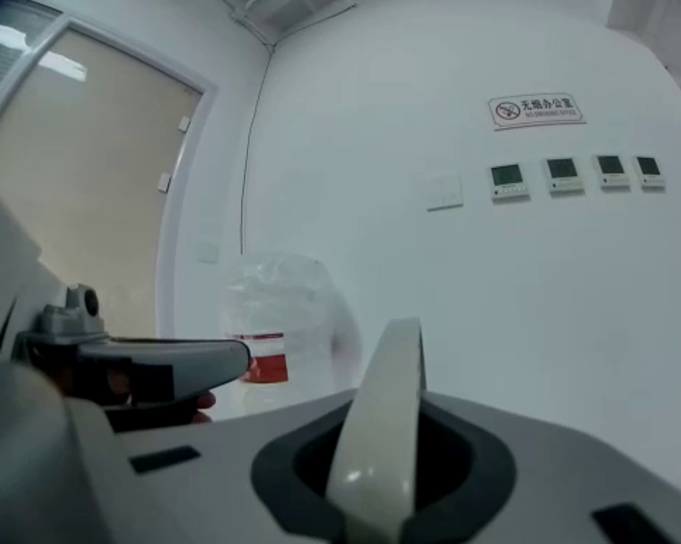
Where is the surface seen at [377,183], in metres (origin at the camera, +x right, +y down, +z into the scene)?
(0.096, -0.246, 0.562)

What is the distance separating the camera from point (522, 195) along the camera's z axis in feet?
1.14

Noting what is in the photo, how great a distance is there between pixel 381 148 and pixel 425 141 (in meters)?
0.13

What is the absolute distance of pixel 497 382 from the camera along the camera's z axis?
0.34 m

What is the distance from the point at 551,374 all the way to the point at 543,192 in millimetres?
397

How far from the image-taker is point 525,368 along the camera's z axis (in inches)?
12.11

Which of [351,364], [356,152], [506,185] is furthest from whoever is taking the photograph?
[356,152]

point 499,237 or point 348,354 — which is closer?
point 499,237

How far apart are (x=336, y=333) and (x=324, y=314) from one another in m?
0.14

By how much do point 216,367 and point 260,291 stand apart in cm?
29.8

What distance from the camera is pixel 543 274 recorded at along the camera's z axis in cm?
31.0

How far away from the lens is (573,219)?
0.907 feet

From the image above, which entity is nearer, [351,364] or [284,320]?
[284,320]

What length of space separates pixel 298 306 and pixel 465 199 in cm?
43.8

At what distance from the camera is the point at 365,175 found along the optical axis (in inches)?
23.11

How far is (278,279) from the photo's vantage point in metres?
0.41

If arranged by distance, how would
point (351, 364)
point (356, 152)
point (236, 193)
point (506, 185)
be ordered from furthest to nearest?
point (236, 193)
point (356, 152)
point (351, 364)
point (506, 185)

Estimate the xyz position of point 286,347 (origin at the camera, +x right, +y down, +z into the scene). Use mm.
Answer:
(-110, 148, 413)

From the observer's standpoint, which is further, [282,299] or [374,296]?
[374,296]

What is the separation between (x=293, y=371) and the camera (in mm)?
414

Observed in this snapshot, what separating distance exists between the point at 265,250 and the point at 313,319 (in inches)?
18.05

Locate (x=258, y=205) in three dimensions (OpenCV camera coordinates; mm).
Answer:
(-344, -277, 870)

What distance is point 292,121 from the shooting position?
0.84m
